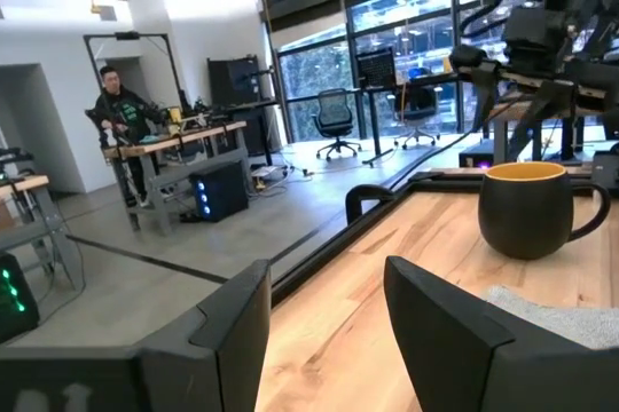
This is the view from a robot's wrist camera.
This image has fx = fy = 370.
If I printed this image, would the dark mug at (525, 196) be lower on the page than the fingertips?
No.
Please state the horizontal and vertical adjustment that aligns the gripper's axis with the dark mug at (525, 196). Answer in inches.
The alignment correction needed for the dark mug at (525, 196) in the gripper's own frame is 10.2 in to the right and 2.9 in down.
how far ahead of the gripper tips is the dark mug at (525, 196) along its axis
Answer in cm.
Something like 30.8 cm.
